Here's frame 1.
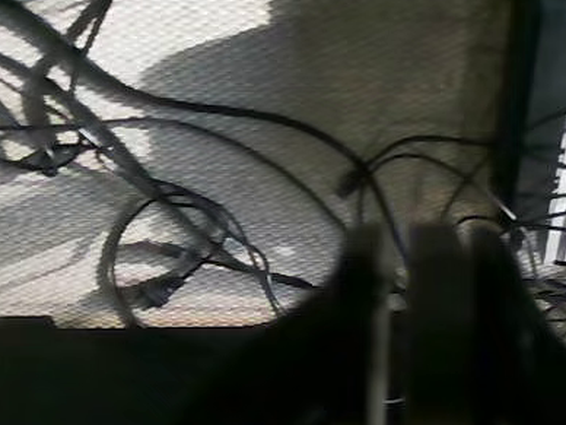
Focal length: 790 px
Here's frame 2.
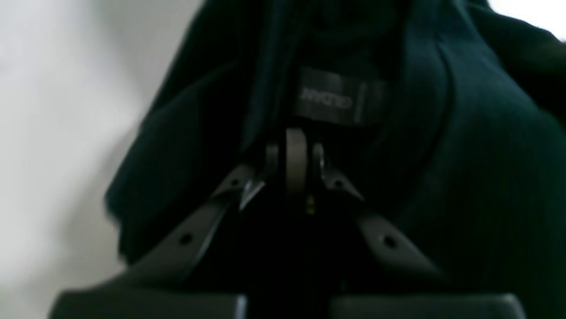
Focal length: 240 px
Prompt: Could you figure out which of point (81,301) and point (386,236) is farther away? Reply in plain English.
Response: Point (386,236), by depth.

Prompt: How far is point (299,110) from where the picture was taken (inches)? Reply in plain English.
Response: That's 5 inches.

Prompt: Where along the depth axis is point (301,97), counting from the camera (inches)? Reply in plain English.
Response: Point (301,97) sits about 5 inches away.

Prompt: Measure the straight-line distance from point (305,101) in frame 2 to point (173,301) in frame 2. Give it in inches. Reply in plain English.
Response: I'd say 5 inches.

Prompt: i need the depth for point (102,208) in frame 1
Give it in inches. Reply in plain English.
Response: It's roughly 32 inches from the lens.

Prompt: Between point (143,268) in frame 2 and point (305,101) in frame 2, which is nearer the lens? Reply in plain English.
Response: Point (143,268) in frame 2 is nearer.

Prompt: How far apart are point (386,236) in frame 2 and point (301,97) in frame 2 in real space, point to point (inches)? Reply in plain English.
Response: It's about 4 inches.

